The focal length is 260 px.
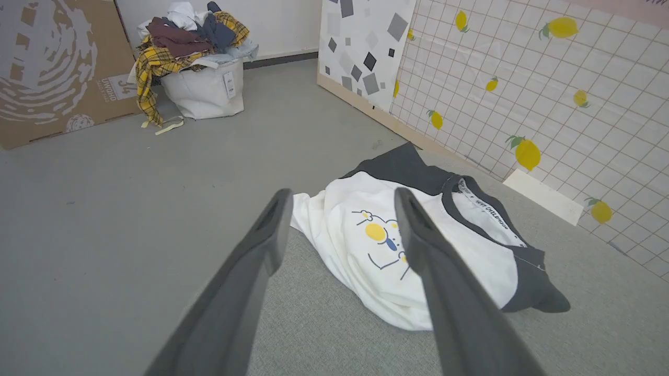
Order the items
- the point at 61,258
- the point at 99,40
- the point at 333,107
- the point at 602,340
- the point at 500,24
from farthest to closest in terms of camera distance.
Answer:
the point at 333,107
the point at 99,40
the point at 500,24
the point at 61,258
the point at 602,340

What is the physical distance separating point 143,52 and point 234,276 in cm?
116.0

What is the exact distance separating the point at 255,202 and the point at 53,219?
0.572 m

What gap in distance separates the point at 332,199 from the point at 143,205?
0.731m

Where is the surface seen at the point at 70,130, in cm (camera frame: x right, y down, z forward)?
(-104.2, -19.5, 99.1)

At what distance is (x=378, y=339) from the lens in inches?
9.78

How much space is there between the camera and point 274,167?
95.9cm

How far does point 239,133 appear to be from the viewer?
1091 mm

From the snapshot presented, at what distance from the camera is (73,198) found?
768 mm

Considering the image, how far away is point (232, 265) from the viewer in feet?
0.241

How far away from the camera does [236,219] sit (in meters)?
0.777

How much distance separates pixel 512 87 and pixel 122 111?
1.473 meters

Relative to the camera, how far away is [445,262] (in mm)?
74

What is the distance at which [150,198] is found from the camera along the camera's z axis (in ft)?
2.615

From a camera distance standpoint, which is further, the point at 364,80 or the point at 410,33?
the point at 364,80

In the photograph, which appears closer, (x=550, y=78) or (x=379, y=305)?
(x=379, y=305)

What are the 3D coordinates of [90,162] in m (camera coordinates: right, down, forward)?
(-0.851, -0.058, 0.885)

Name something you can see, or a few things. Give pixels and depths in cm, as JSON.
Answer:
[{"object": "printed cardboard box", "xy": [52, 67], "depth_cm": 84.8}, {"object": "white laundry basket", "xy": [204, 89], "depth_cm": 104.0}]
